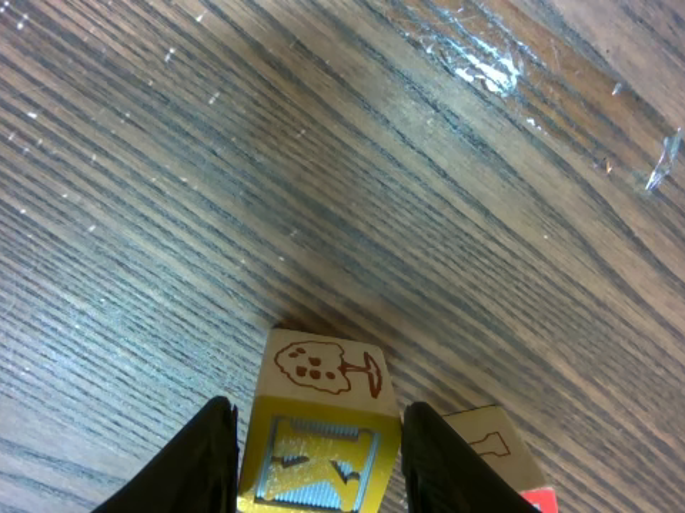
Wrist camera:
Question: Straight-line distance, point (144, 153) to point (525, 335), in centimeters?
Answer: Somewhere around 10.6 cm.

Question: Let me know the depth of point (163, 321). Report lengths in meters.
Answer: The depth is 0.116 m.

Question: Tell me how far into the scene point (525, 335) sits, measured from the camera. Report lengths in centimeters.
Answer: About 12.4 cm.

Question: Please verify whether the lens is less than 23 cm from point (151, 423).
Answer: yes

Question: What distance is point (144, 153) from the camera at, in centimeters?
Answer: Maybe 10.5 cm.

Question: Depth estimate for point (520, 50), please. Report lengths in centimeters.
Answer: Its depth is about 10.4 cm.

